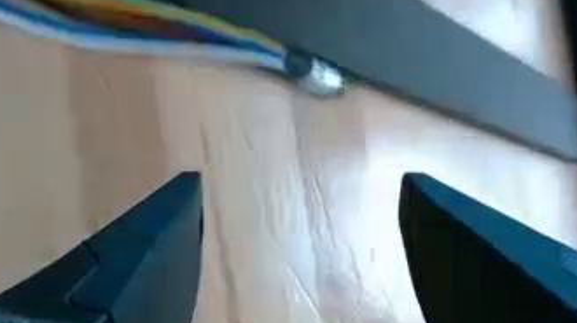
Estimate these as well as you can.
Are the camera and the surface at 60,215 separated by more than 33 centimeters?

No

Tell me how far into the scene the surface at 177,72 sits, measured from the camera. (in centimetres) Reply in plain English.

About 18.4 centimeters from the camera.

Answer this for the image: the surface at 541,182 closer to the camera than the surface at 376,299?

No

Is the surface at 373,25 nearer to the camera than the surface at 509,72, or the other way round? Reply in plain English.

The surface at 373,25 is closest.

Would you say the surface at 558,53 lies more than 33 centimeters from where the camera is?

Yes

